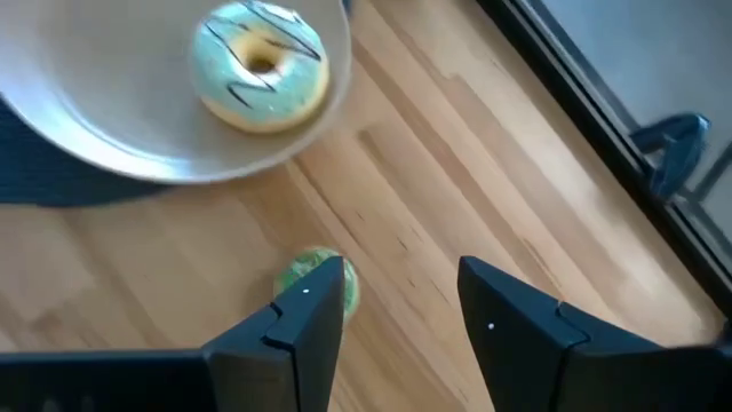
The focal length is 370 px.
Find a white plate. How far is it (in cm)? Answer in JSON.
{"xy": [95, 84], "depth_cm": 22.1}
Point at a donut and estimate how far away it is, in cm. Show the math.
Pixel: (257, 50)
Opposite edges: (192, 66), (327, 66)
Apparent size = 327 − 192 = 135 px
Real size ≈ 8.0 cm
Depth = focal length × real size ÷ apparent size = 370 × 8.0 ÷ 135 = 21.9 cm
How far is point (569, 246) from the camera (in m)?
0.308
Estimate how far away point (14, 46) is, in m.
0.200
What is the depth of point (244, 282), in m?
0.229
